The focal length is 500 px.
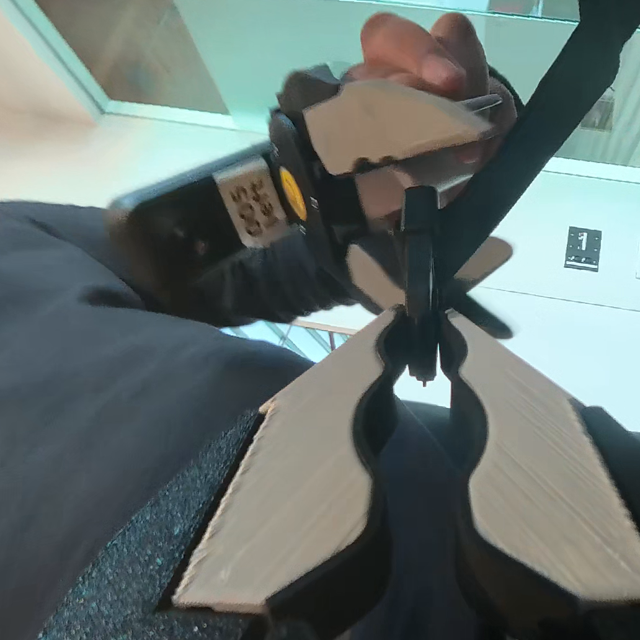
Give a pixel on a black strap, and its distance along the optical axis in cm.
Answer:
(570, 103), 11.4 cm

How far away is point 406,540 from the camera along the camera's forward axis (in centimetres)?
23.6

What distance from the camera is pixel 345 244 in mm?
237

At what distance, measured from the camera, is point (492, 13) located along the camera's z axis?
1.329m

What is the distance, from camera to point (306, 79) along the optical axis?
0.193m

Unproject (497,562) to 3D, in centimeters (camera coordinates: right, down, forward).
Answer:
(2.5, 3.3, 6.2)

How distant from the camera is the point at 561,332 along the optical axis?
58.88 inches

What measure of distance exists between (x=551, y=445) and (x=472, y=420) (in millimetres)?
18

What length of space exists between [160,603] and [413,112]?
0.129m

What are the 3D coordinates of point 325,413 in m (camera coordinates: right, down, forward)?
(0.002, 0.018, 0.095)

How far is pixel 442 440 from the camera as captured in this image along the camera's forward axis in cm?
29.0

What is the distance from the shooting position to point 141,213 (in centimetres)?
23.5

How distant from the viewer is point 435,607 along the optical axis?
0.703ft
